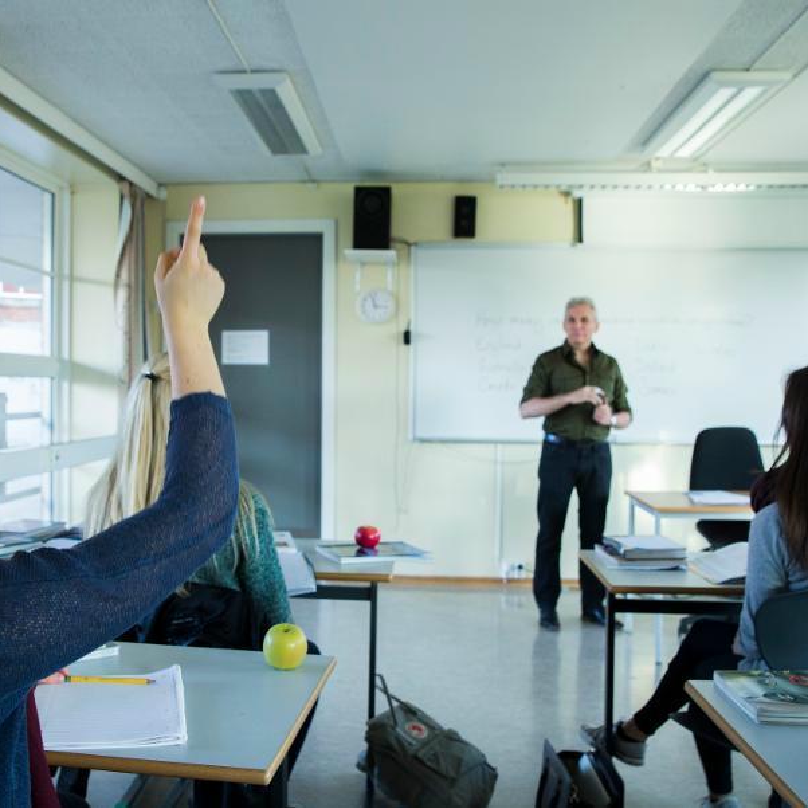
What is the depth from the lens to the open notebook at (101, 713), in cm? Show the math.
Opposite edges: (38, 721), (186, 706)
Real size across the view ≈ 24.0 cm
Size in the image = √((186 − 38)² + (721 − 706)²) = 149 px
Focal length ≈ 810 px
Distance = focal length × real size ÷ size in the image = 810 × 24.0 ÷ 149 = 130.5 cm
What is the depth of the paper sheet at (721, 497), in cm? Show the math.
Opposite edges: (688, 498), (749, 498)
Real size across the view ≈ 27.6 cm
Size in the image = 749 − 688 = 61 px
Distance = focal length × real size ÷ size in the image = 810 × 27.6 ÷ 61 = 366.5 cm
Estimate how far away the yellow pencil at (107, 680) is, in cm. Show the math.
Opposite edges: (63, 679), (151, 681)
Real size across the view ≈ 15.9 cm
Size in the image = √((151 − 63)² + (681 − 679)²) = 88 px
Distance = focal length × real size ÷ size in the image = 810 × 15.9 ÷ 88 = 146.4 cm
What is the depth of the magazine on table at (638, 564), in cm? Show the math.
Opposite edges: (592, 556), (684, 567)
Real size across the view ≈ 28.6 cm
Size in the image = √((684 − 592)² + (567 − 556)²) = 93 px
Distance = focal length × real size ÷ size in the image = 810 × 28.6 ÷ 93 = 249.1 cm
